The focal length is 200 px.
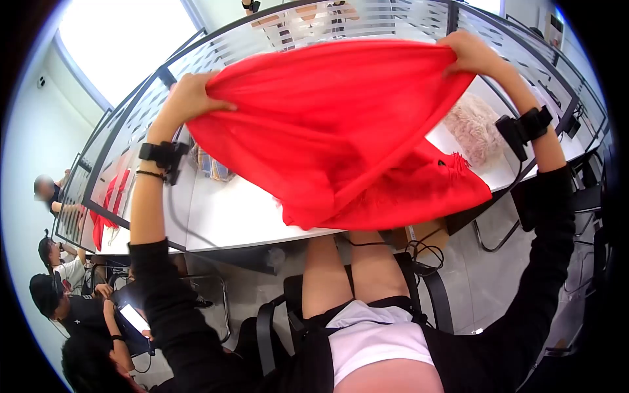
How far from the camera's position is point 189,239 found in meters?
0.487

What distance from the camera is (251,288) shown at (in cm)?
118.0

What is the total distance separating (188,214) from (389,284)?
632 millimetres

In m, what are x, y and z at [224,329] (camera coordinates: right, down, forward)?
(-0.516, 0.817, 0.943)

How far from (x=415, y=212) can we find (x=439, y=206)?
6.2cm

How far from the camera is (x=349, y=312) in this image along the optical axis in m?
0.427

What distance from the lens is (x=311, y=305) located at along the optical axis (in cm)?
54.1

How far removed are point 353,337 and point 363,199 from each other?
0.942 ft

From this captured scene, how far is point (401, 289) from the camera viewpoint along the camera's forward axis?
1.642 ft

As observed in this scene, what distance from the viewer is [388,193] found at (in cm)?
43.2

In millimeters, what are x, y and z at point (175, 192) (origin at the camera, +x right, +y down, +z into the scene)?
(-381, -7, 481)

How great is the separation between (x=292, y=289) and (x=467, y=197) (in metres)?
0.594

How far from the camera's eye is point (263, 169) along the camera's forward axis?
1.119 feet

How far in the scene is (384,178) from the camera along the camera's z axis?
1.456ft

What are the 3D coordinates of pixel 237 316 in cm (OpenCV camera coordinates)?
(-46.2, 77.8, 105.5)

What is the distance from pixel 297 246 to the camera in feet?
3.362

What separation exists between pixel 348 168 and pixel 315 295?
38.6cm
